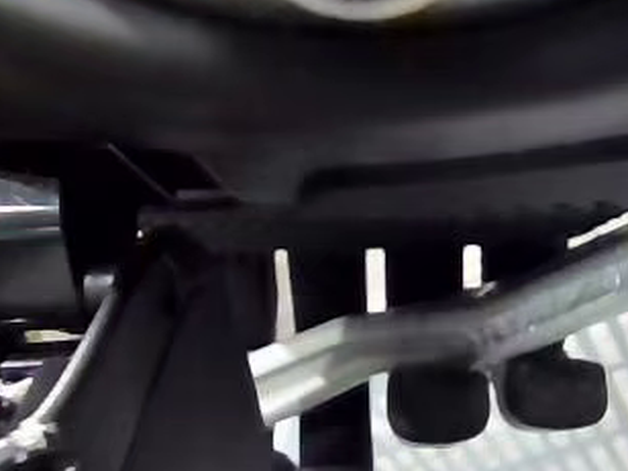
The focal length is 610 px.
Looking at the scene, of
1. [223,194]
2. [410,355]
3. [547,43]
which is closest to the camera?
[547,43]

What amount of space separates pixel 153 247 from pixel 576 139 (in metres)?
0.040

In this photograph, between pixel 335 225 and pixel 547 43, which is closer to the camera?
pixel 547 43

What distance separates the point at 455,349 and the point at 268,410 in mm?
34

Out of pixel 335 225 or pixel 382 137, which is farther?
pixel 335 225

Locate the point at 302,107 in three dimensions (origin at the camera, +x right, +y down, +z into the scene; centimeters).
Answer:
(-0.1, -1.0, 5.0)

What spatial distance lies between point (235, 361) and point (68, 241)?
0.084 ft

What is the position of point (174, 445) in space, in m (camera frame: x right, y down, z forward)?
(-0.014, 0.021, 0.059)

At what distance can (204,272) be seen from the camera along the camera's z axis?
0.068m

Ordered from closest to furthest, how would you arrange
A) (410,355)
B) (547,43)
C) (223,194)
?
(547,43) → (223,194) → (410,355)

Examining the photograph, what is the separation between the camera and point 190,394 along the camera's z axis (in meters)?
0.063

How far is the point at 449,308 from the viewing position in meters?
0.108

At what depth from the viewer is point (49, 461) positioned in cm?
4.4

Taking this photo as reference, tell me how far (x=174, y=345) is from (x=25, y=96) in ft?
0.083

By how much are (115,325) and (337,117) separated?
0.084 feet

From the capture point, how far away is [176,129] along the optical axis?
52 millimetres

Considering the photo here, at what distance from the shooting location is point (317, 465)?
4.54 inches

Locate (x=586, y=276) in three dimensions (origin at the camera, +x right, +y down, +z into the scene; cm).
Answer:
(4.5, 0.7, 10.3)

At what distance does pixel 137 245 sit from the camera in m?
0.062

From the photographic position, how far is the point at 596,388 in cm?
11.9

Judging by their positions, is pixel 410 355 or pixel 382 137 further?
pixel 410 355

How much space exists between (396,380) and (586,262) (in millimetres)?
41

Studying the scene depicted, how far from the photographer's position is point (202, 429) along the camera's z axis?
6.4cm
